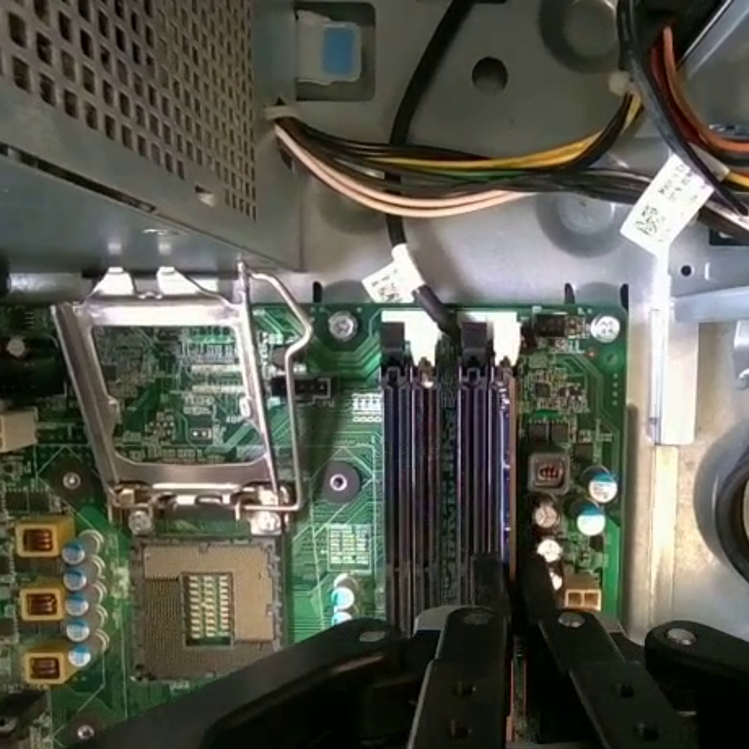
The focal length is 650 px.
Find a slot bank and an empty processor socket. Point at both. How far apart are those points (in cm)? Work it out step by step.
Slot bank: at (450, 473), depth ≈ 16.5 cm
Empty processor socket: at (205, 604), depth ≈ 18.2 cm
Difference across the image ≈ 8.0 cm
Depth difference = 18.2 - 16.5 = 1.7 cm
Total distance = sqrt(difference across the image^2 + depth difference^2) = sqrt(8.0^2 + 1.7^2) = 8.2 cm
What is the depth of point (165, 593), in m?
0.180
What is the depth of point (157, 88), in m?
0.094
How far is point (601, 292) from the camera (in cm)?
18.5
